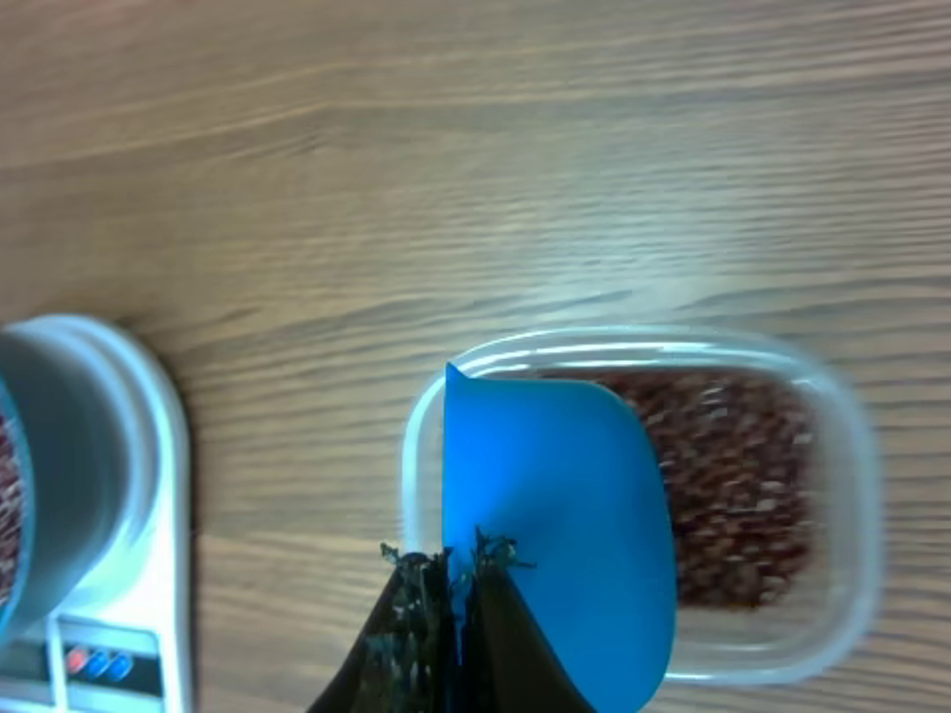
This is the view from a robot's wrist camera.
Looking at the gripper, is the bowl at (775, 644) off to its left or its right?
right

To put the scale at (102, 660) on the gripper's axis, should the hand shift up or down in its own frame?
down

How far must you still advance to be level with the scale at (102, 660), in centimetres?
16.8 centimetres

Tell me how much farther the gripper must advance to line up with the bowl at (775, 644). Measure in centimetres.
8.4 centimetres

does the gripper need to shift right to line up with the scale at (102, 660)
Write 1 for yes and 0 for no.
0

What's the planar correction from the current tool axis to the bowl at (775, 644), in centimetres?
right by 10.3 centimetres and down by 10.7 centimetres

